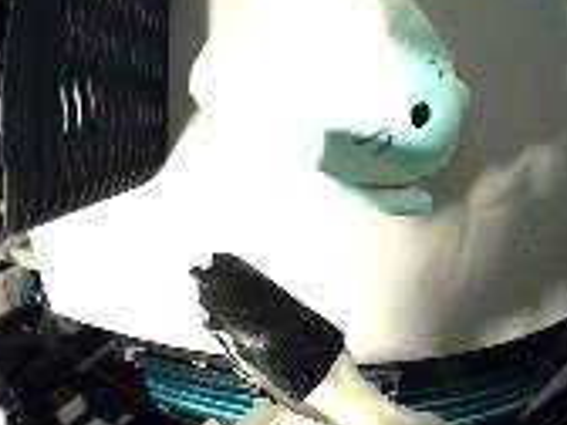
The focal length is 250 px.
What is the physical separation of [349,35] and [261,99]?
0.042 m

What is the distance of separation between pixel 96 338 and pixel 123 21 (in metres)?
0.937

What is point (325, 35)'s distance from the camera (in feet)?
0.274

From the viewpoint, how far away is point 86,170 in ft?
0.357

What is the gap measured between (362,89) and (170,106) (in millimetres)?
161

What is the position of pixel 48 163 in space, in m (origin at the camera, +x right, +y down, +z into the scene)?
(-0.106, -0.022, 0.083)

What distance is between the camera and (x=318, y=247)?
18.9cm

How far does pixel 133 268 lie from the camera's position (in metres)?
0.229

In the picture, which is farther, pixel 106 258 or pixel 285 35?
pixel 106 258

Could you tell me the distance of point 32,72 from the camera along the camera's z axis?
62 millimetres

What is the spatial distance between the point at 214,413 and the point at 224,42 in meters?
0.454

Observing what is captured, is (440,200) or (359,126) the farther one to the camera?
(440,200)

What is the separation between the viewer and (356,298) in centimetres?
19.3

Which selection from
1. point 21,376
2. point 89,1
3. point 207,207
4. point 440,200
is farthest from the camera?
point 21,376

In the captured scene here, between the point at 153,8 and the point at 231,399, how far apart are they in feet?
1.500

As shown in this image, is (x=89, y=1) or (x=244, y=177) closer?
(x=89, y=1)

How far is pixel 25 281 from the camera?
1.482m

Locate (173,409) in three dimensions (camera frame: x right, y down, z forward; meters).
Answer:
(-0.166, 0.354, 0.351)

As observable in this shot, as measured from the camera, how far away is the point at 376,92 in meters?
0.085

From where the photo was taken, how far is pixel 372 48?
0.264ft

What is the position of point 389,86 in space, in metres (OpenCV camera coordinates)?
(0.040, -0.043, 0.083)

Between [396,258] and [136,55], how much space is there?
0.230 m

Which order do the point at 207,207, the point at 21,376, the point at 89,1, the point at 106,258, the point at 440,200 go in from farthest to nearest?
the point at 21,376, the point at 106,258, the point at 207,207, the point at 440,200, the point at 89,1
